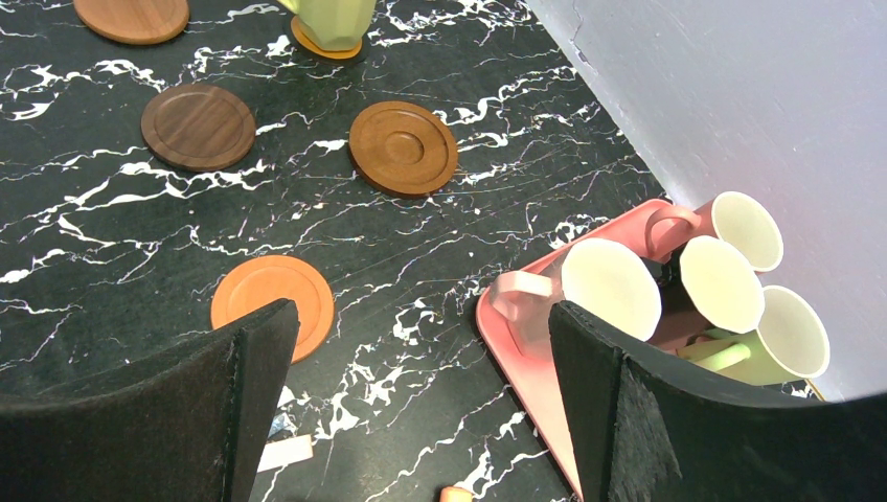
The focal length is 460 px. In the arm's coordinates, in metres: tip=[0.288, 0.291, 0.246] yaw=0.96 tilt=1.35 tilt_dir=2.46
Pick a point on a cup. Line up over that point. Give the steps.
Cup: at (598, 277)
Going straight down, the gripper lands at: (342, 409)
Error right in the image ~ 0.164 m
Error up in the image ~ 0.079 m
Image right, in the arm's axes = (cos(yaw), sin(yaw)) = (cos(0.96), sin(0.96)) = (0.574, 0.819)
Image up, in the arm's axes = (-sin(yaw), cos(yaw)) = (-0.819, 0.574)
Move = error right * image right + error up * image up = 0.164 * (0.574, 0.819) + 0.079 * (-0.819, 0.574) = (0.029, 0.180) m
Goal = tip + move = (0.288, 0.291) + (0.029, 0.180) = (0.317, 0.471) m
Distance to move = sqrt(0.029**2 + 0.180**2) = 0.182 m
Lined up to begin with (within 0.02 m)? 0.182 >= 0.02, so no
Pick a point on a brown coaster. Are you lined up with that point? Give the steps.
Brown coaster: at (198, 122)
Going straight down, the gripper lands at: (342, 409)
Error right in the image ~ -0.145 m
Error up in the image ~ 0.230 m
Image right, in the arm's axes = (cos(yaw), sin(yaw)) = (cos(0.96), sin(0.96)) = (0.574, 0.819)
Image up, in the arm's axes = (-sin(yaw), cos(yaw)) = (-0.819, 0.574)
Move = error right * image right + error up * image up = -0.145 * (0.574, 0.819) + 0.230 * (-0.819, 0.574) = (-0.272, 0.013) m
Goal = tip + move = (0.288, 0.291) + (-0.272, 0.013) = (0.016, 0.304) m
Distance to move = sqrt((-0.272)**2 + 0.013**2) = 0.272 m
Lined up (within 0.02 m)? 0.272 >= 0.02, so no
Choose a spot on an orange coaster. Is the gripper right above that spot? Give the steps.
Orange coaster: at (272, 277)
Going straight down, the gripper lands at: (342, 409)
Error right in the image ~ -0.063 m
Error up in the image ~ 0.096 m
Image right, in the arm's axes = (cos(yaw), sin(yaw)) = (cos(0.96), sin(0.96)) = (0.574, 0.819)
Image up, in the arm's axes = (-sin(yaw), cos(yaw)) = (-0.819, 0.574)
Move = error right * image right + error up * image up = -0.063 * (0.574, 0.819) + 0.096 * (-0.819, 0.574) = (-0.115, 0.004) m
Goal = tip + move = (0.288, 0.291) + (-0.115, 0.004) = (0.173, 0.295) m
Distance to move = sqrt((-0.115)**2 + 0.004**2) = 0.115 m
Lined up (within 0.02 m)? 0.115 >= 0.02, so no
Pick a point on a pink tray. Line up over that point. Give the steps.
Pink tray: at (530, 373)
Going straight down, the gripper lands at: (342, 409)
Error right in the image ~ 0.162 m
Error up in the image ~ 0.034 m
Image right, in the arm's axes = (cos(yaw), sin(yaw)) = (cos(0.96), sin(0.96)) = (0.574, 0.819)
Image up, in the arm's axes = (-sin(yaw), cos(yaw)) = (-0.819, 0.574)
Move = error right * image right + error up * image up = 0.162 * (0.574, 0.819) + 0.034 * (-0.819, 0.574) = (0.065, 0.152) m
Goal = tip + move = (0.288, 0.291) + (0.065, 0.152) = (0.353, 0.443) m
Distance to move = sqrt(0.065**2 + 0.152**2) = 0.165 m
Lined up to begin with (within 0.02 m)? 0.165 >= 0.02, so no
